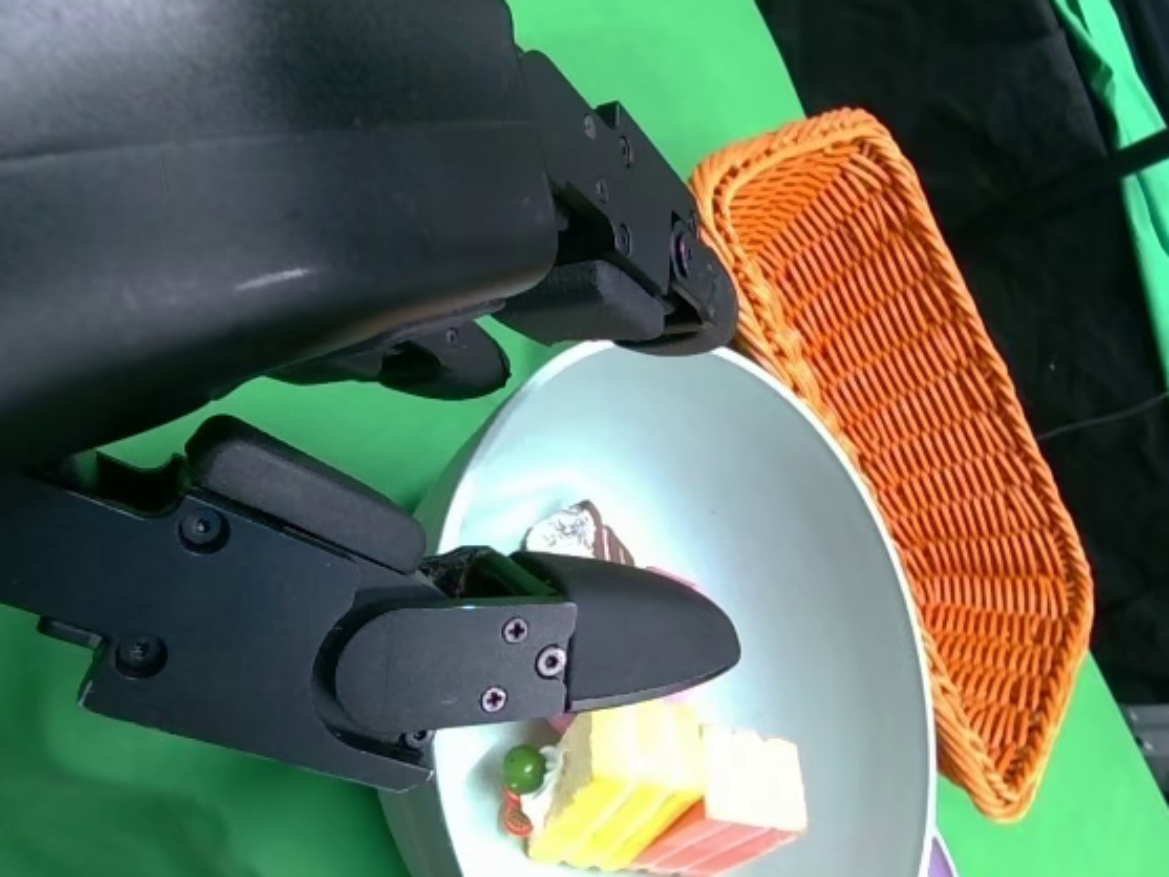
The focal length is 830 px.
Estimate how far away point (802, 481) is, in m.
0.289
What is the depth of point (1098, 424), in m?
0.825
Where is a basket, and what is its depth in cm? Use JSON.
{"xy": [859, 311], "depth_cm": 43.0}
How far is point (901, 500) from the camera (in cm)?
45.2
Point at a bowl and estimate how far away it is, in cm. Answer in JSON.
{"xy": [723, 483], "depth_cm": 29.7}
